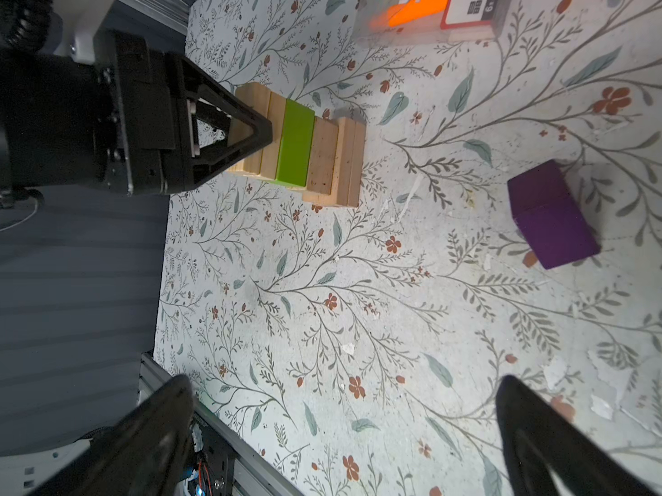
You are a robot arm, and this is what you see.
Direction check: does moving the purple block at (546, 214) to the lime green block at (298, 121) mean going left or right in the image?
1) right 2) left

2) left

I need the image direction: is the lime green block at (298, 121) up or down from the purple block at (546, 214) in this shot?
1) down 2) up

2) up

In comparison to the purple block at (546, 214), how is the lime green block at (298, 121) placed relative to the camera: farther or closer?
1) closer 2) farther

2) farther

